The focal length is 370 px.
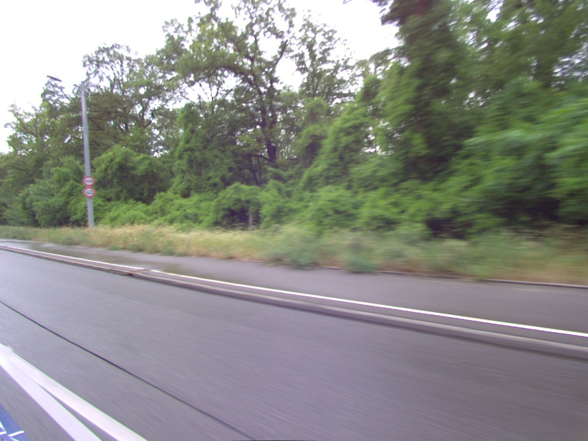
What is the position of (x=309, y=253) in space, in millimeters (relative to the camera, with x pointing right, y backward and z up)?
(376, -9300, -819)

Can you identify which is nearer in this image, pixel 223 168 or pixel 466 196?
pixel 466 196

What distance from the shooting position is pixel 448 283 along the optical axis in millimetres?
6965

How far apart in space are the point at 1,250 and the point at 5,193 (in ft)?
123

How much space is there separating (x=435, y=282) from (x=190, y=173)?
71.7 feet

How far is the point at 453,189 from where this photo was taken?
35.1 feet

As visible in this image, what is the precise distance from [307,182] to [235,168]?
906 centimetres

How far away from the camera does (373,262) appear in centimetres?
838

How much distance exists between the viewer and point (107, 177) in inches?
1195

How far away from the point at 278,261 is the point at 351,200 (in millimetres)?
4491

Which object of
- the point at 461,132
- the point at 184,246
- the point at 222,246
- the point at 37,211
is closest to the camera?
the point at 461,132

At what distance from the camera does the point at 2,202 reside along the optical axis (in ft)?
164

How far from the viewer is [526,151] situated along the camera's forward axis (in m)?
8.53

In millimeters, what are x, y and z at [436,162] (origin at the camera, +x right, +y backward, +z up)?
(5261, -13809, 2066)

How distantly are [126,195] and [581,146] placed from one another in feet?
94.1

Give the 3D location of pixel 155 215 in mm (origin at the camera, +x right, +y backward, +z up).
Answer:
(-9263, -24048, 350)

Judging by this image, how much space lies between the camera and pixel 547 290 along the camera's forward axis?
20.3 feet

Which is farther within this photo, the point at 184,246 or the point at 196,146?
the point at 196,146

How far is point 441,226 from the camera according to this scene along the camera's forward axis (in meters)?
11.2

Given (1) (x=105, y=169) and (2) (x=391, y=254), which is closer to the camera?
(2) (x=391, y=254)

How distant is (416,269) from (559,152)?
3.41 meters

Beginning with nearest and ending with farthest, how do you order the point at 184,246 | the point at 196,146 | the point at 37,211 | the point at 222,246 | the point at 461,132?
the point at 461,132 → the point at 222,246 → the point at 184,246 → the point at 196,146 → the point at 37,211

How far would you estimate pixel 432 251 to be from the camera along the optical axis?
7884 millimetres
